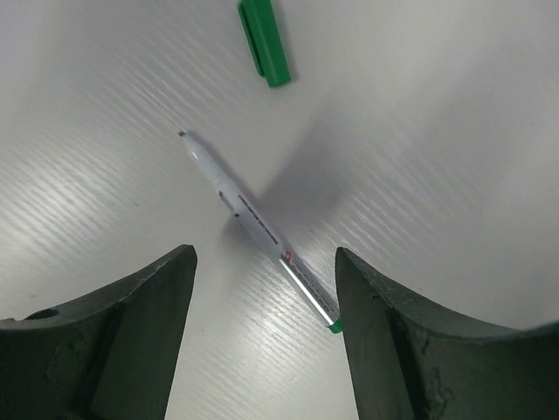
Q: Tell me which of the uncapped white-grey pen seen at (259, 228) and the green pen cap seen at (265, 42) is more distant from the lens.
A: The uncapped white-grey pen, I'd say.
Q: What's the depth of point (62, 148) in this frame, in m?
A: 0.158 m from the camera.
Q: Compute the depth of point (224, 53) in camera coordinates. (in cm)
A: It's about 15.3 cm away.
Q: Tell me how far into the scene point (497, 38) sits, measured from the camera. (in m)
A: Approximately 0.159 m.
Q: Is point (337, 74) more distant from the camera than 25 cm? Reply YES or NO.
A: NO
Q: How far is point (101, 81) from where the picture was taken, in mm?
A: 153 mm or so.
